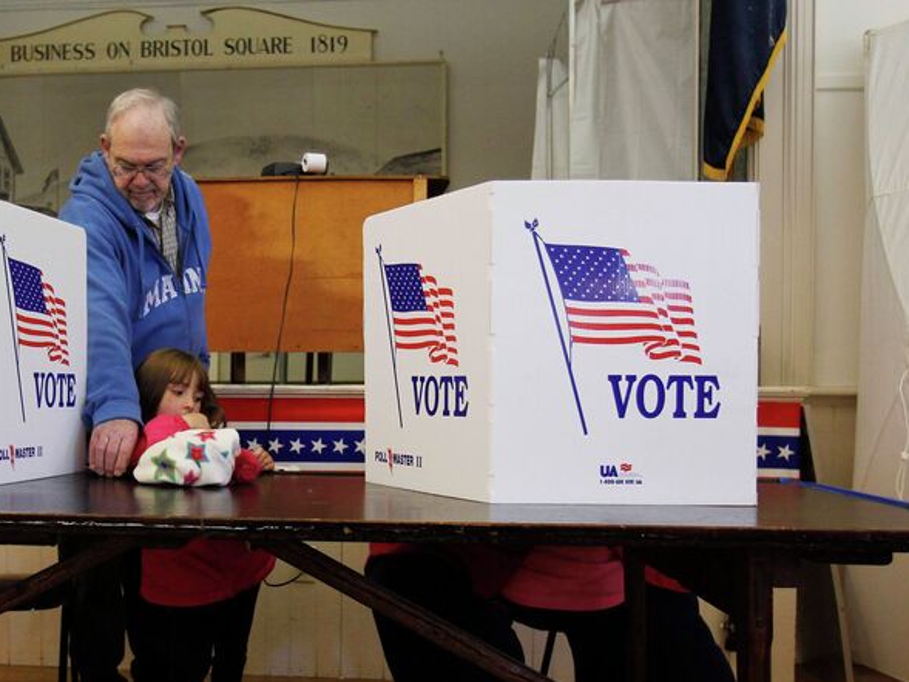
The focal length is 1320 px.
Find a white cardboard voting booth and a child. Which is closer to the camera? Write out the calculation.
White cardboard voting booth: pixel (565, 344), depth ~ 213.2 cm
Child: pixel (199, 568), depth ~ 299.8 cm
Compare the depths: 213.2 < 299.8
Closer: white cardboard voting booth
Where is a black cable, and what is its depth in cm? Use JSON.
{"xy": [278, 341], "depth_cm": 406.0}
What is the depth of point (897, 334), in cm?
383.7
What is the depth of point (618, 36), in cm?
445.7
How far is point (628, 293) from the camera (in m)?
2.136
